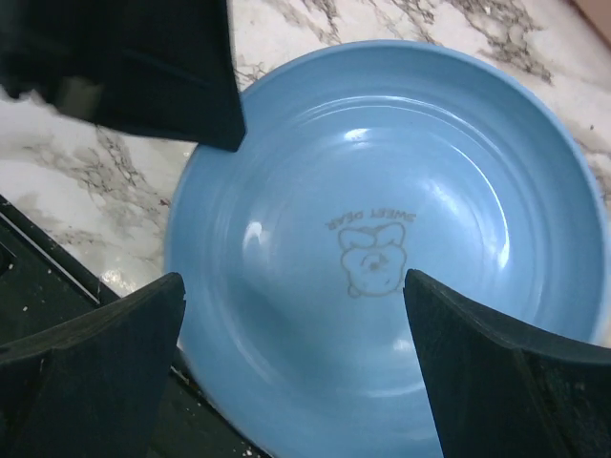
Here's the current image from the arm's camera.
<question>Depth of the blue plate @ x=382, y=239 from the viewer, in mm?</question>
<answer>194</answer>
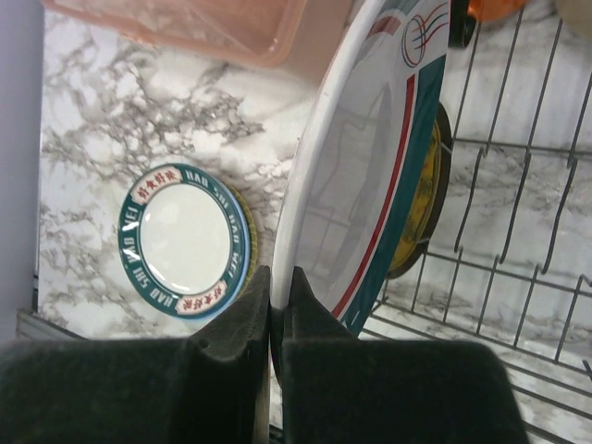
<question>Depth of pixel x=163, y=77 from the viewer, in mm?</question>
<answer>546</answer>
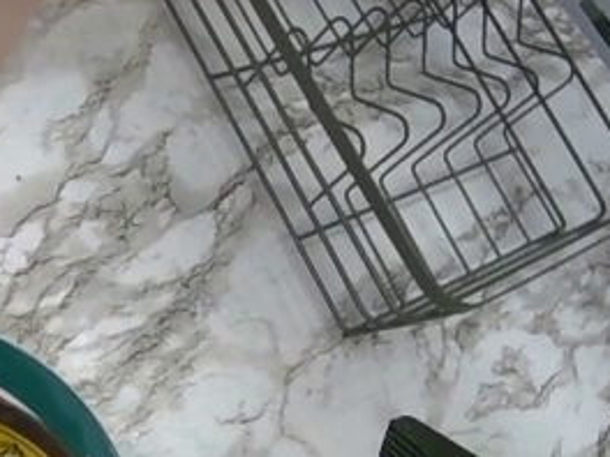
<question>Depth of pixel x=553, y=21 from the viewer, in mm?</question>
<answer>776</answer>
